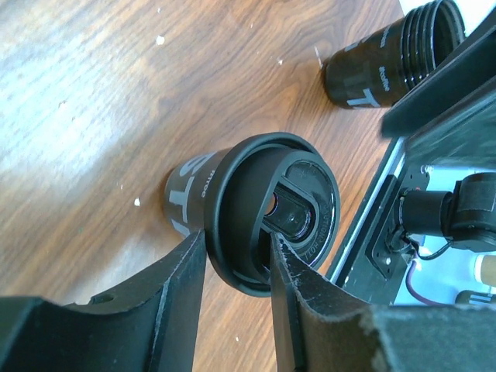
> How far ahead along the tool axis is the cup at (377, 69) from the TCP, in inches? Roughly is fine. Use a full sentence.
The forward distance from the fingertips along the tool axis to the cup at (377, 69) is 7 in.
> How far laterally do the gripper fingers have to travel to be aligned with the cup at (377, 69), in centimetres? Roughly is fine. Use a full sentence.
Relative to the jaws, the side-to-side position of the cup at (377, 69) is 12 cm to the right.
